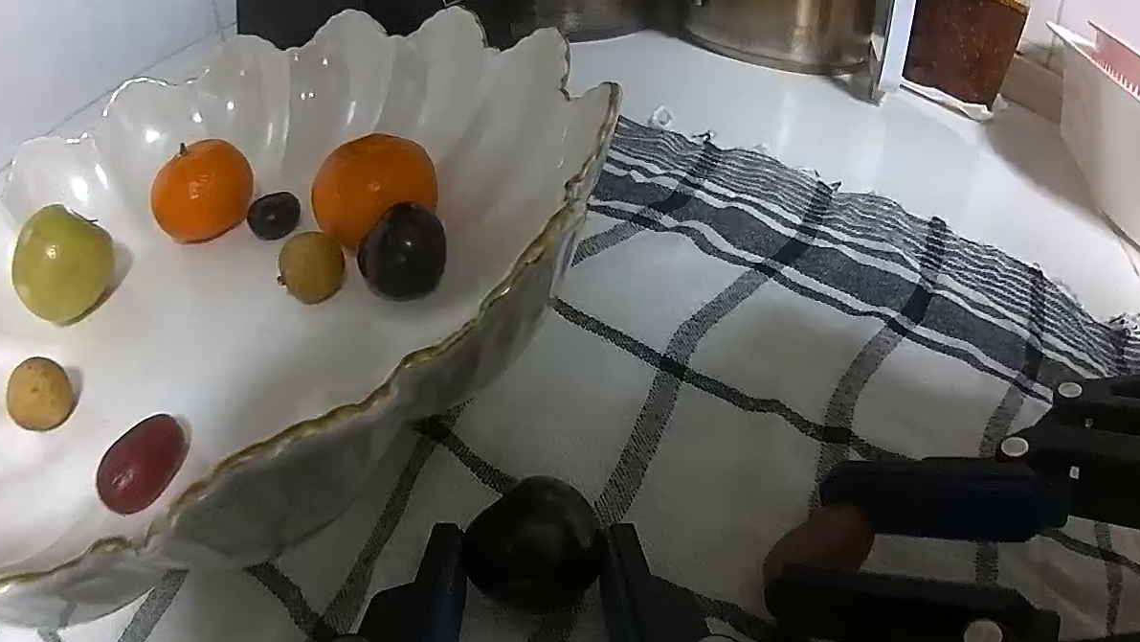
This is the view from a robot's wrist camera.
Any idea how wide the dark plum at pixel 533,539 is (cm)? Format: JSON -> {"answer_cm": 2.8}
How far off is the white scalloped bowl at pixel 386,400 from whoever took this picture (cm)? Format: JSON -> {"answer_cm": 8.8}
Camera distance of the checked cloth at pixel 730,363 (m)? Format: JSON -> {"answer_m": 0.169}
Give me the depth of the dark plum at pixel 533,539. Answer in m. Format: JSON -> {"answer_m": 0.111}
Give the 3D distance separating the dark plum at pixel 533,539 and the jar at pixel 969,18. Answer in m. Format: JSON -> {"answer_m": 0.450}
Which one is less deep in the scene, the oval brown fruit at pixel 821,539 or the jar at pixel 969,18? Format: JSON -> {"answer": "oval brown fruit"}
